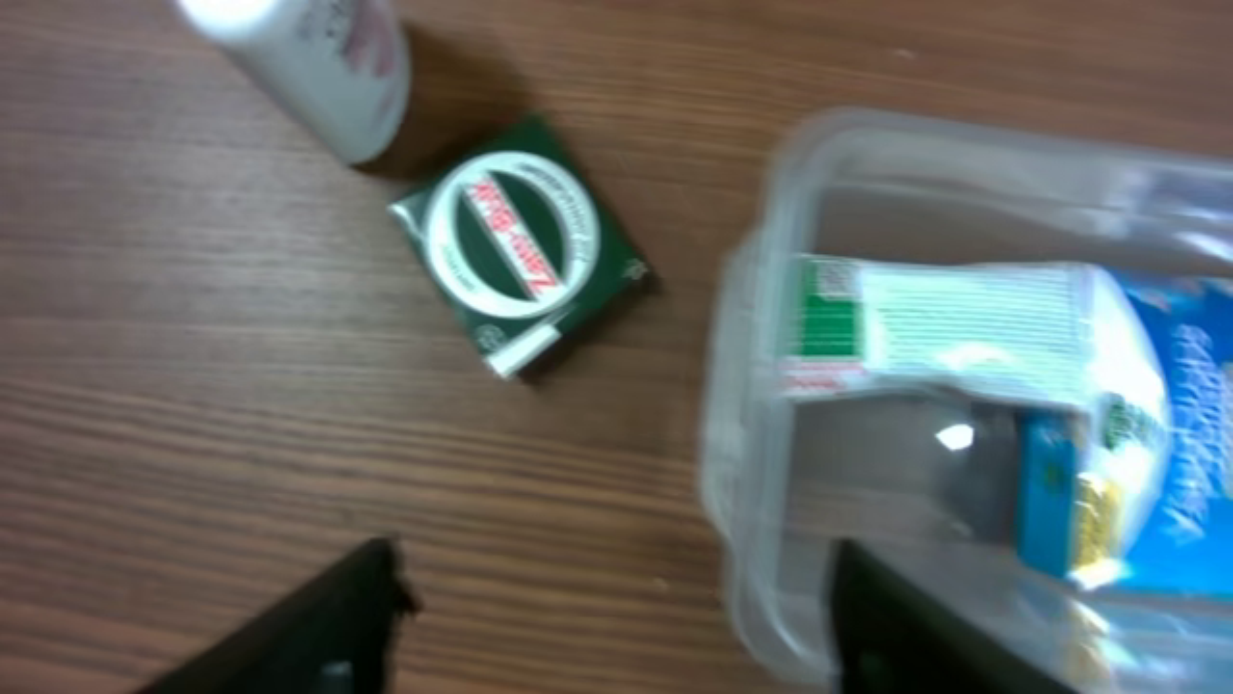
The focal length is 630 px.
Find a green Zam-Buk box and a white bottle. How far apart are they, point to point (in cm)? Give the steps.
Green Zam-Buk box: at (524, 249), depth ≈ 22.0 cm
White bottle: at (318, 49), depth ≈ 16.8 cm
Difference across the image ≈ 6.7 cm
Depth difference = 22.0 - 16.8 = 5.2 cm
Total distance = √(difference across the image² + depth difference²) = √(6.7² + 5.2²) = 8.5 cm
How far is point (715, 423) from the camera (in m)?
0.24
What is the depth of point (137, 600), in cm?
22.3
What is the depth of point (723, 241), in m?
0.24
